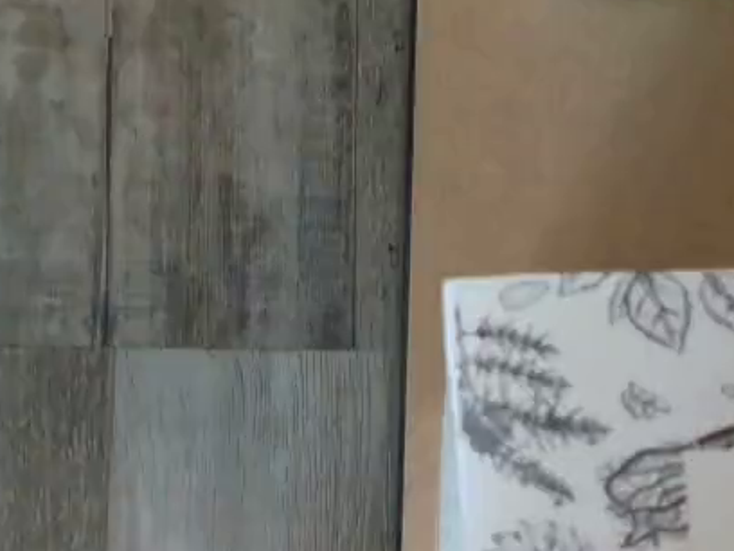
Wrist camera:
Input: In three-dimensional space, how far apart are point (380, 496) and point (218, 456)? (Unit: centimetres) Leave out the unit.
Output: 5.7
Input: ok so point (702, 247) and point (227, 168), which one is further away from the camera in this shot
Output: point (227, 168)
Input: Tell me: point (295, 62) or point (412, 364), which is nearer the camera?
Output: point (412, 364)
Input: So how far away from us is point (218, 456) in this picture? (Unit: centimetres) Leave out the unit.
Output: 37.0
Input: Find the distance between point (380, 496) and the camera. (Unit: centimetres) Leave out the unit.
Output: 36.8
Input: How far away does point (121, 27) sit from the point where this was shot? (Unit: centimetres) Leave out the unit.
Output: 40.1
